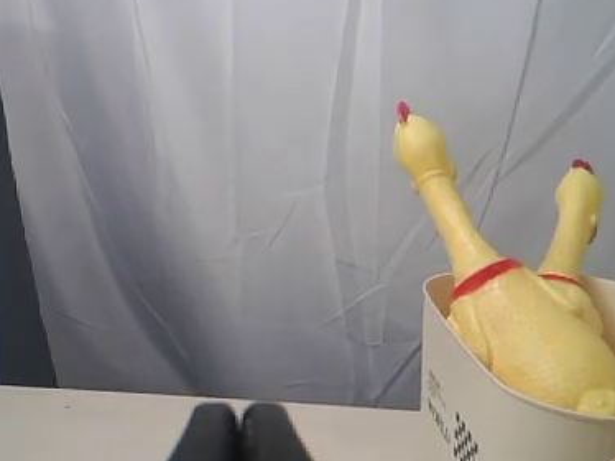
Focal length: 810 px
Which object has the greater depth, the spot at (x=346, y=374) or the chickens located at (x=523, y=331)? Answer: The spot at (x=346, y=374) is farther.
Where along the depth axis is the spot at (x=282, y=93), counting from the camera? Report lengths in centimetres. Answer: Somewhere near 81.3 centimeters.
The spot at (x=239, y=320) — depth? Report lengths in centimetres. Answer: About 90.2 centimeters.
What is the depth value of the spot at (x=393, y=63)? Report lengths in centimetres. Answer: Its depth is about 80.2 centimeters.
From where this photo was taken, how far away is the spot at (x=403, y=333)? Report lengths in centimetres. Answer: About 88.3 centimeters from the camera.
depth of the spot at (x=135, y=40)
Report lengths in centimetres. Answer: 81.4 centimeters.
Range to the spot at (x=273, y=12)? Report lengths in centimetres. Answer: Estimated at 79.1 centimeters.
